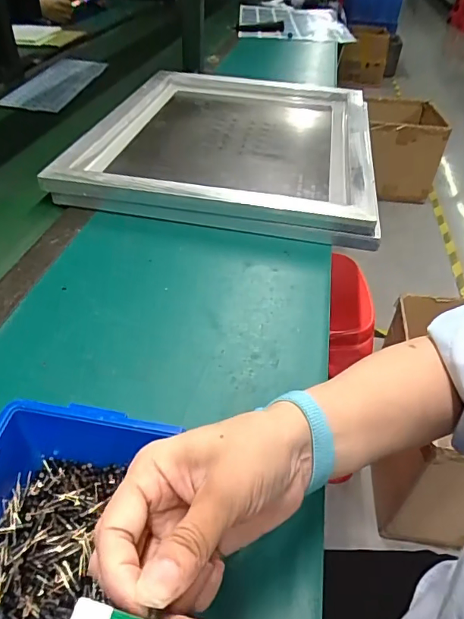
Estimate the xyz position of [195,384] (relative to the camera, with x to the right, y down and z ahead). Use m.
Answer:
(-0.031, 0.063, 0.381)

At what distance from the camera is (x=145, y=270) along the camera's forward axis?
0.49 m

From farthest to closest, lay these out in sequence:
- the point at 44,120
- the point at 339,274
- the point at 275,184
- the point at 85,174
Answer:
1. the point at 339,274
2. the point at 44,120
3. the point at 275,184
4. the point at 85,174

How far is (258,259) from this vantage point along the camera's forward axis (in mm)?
527

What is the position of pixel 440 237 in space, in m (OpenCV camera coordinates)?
(1.031, -0.354, 2.220)

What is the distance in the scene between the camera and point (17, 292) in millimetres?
455

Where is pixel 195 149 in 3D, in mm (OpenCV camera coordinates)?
(-56, -246, 690)

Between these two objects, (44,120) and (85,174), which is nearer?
(85,174)

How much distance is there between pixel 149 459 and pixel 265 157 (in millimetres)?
556

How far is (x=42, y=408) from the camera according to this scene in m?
0.28

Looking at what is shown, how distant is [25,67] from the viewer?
3.380ft

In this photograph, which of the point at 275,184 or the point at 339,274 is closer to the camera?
the point at 275,184

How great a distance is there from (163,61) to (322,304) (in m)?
0.71

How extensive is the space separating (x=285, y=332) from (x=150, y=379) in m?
0.14

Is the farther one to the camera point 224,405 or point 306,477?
point 224,405

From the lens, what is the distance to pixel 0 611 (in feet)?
0.75

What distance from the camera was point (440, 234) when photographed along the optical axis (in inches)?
88.07

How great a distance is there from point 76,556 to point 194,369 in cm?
17.1

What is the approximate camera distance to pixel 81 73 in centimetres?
102.5

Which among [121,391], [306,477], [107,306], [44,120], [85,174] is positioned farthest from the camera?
[44,120]

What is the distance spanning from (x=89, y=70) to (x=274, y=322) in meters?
0.89

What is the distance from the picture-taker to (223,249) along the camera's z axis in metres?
0.54

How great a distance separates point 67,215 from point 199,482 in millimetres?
462
